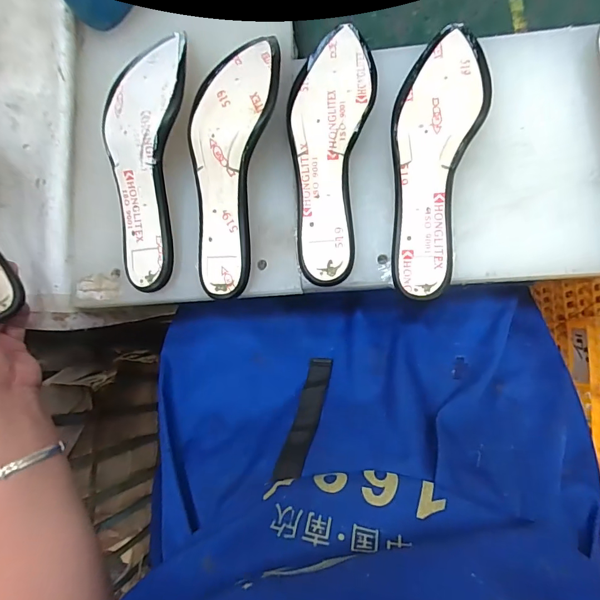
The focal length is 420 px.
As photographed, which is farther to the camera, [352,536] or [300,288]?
[300,288]

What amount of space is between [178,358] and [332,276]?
21.2 cm

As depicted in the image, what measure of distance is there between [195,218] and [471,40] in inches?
12.70

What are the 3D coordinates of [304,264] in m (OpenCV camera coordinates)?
(0.004, -0.034, 0.399)

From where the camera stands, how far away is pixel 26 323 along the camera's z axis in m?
0.416

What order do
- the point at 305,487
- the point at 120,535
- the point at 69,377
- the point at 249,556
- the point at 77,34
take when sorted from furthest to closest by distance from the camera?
the point at 120,535 > the point at 69,377 > the point at 77,34 > the point at 305,487 > the point at 249,556

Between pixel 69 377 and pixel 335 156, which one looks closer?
pixel 335 156

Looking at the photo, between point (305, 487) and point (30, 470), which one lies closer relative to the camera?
point (305, 487)

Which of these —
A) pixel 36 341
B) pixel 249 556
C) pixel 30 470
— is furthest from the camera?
pixel 36 341

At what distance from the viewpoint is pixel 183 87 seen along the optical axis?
40.0 centimetres

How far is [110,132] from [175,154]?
0.069 meters

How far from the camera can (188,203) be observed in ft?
1.353

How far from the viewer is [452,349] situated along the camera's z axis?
0.437 metres

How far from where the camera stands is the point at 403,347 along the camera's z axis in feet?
1.420

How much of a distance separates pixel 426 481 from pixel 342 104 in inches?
13.11

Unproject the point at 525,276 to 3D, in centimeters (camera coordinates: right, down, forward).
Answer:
(20.9, -2.2, 38.8)

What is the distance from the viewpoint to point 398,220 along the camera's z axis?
15.59 inches

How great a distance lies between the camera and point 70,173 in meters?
0.447

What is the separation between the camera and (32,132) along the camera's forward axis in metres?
0.462

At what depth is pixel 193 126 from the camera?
1.300ft

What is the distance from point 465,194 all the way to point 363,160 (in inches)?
4.07

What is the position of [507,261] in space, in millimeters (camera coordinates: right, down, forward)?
(194, -36, 391)

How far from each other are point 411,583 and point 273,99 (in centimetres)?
37.4
